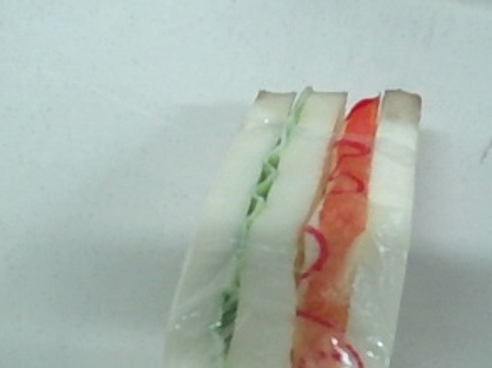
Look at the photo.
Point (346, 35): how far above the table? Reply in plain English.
Measured up from the table, point (346, 35) is at 0.000 metres.

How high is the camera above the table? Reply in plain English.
The lens's height over the table is 0.220 metres.

